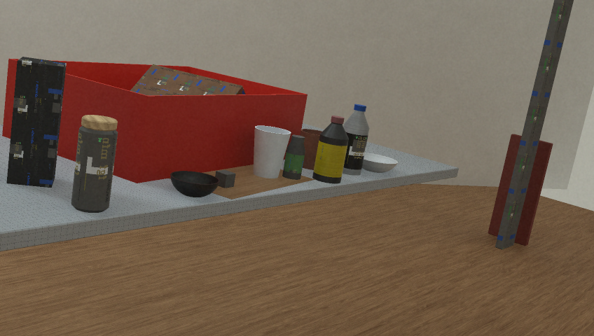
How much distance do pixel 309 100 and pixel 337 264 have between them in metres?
1.698

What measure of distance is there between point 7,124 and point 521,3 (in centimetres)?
461.5

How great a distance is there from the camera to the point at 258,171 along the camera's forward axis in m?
1.584

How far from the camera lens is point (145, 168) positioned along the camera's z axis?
1369 mm

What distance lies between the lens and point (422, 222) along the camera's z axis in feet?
13.854

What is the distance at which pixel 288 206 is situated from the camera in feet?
13.345

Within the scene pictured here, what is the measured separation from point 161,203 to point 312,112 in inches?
137.68

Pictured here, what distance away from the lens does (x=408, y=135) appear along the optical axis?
5.162 metres

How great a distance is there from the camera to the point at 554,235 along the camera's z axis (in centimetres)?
447.5

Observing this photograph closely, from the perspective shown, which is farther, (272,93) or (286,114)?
(272,93)

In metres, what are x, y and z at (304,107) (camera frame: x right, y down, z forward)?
(0.019, -0.157, 1.840)

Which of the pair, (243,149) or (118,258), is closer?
(243,149)

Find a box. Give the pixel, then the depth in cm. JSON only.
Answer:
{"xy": [36, 122], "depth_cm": 120.3}

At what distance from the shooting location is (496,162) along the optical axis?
5.677 metres

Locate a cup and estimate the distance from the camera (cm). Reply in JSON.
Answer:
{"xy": [269, 150], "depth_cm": 156.3}

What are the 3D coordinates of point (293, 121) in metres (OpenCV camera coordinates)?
(-0.010, -0.119, 1.809)

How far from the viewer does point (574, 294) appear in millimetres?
3398

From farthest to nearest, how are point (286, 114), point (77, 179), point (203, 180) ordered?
1. point (286, 114)
2. point (203, 180)
3. point (77, 179)

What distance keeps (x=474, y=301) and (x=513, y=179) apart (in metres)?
1.043
